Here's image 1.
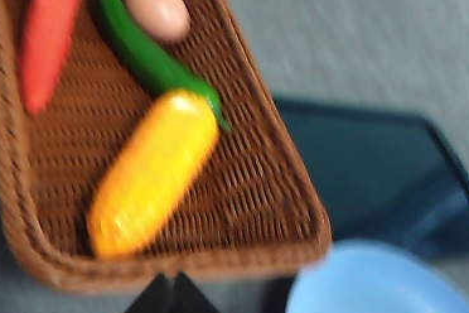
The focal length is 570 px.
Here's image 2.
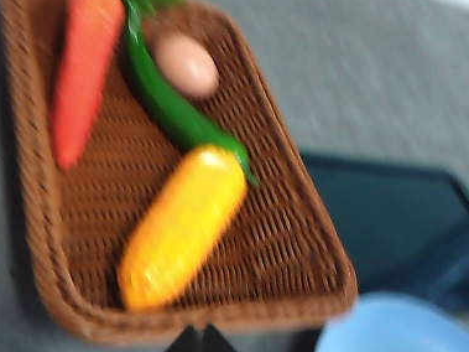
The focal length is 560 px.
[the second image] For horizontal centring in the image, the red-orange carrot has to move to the right.
